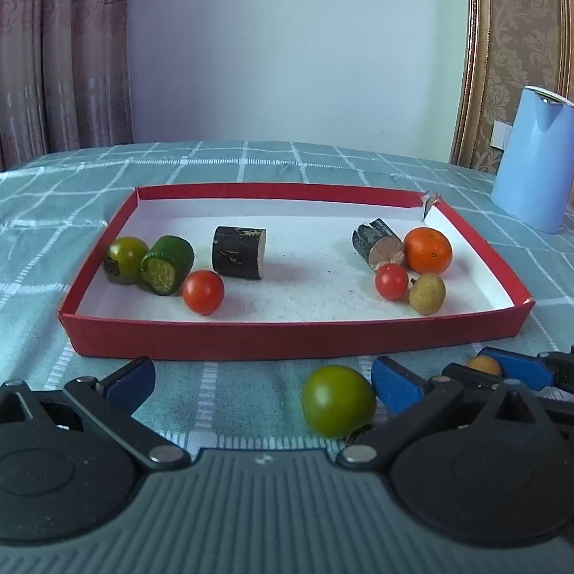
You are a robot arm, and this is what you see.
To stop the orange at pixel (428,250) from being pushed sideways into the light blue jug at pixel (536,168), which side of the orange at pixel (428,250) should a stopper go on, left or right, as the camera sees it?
right
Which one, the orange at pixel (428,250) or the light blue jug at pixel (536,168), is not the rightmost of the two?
the orange
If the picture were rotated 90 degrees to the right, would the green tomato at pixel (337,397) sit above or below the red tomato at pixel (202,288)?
below
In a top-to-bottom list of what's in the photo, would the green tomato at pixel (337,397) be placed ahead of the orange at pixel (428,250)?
no
